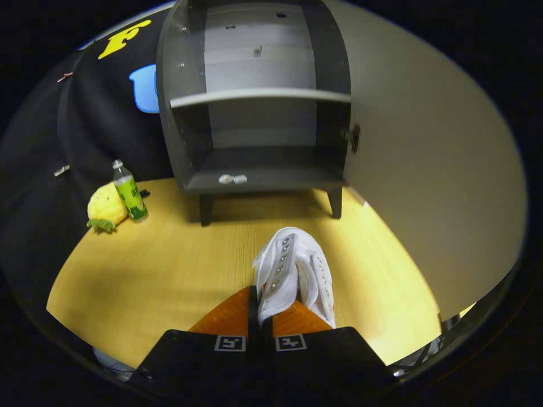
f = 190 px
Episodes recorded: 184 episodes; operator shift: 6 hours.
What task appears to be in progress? The gripper appears to be handling a white, shoe-like item, possibly to place it in the open cabinet.
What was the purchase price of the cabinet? The price of the cabinet cannot be determined from the photo.
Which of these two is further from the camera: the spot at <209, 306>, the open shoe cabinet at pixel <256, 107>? the open shoe cabinet at pixel <256, 107>
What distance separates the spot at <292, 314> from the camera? about 3.6 inches
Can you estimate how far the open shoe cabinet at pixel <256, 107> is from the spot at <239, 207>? about 14.2 inches
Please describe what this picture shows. A wide-angle view shows a gripper with orange fingers at a white item that resembles a shoe on a wooden surface, in front of a dark grey cabinet with its door open, with a green-labelled bottle and a yellow object to the left.
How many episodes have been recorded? 184 episodes.
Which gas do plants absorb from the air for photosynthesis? Plants absorb carbon dioxide for photosynthesis.
